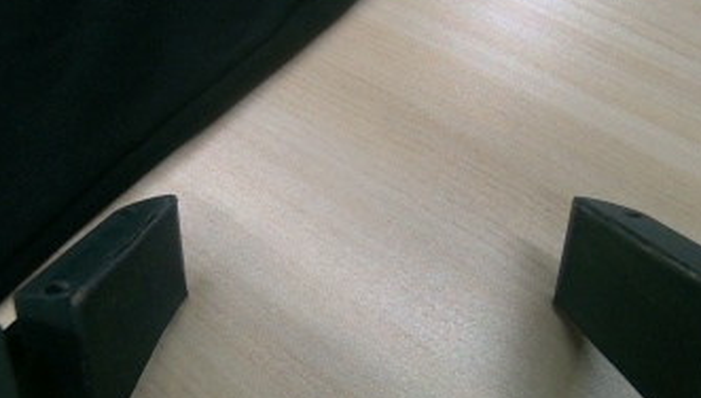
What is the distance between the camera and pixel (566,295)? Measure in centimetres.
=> Roughly 10 cm
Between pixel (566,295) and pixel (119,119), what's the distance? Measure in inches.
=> Roughly 5 in
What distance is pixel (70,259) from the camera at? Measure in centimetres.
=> Roughly 6 cm
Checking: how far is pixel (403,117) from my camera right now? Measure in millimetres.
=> Roughly 130 mm
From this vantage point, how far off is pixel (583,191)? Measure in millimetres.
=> Roughly 123 mm
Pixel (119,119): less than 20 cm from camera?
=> Yes
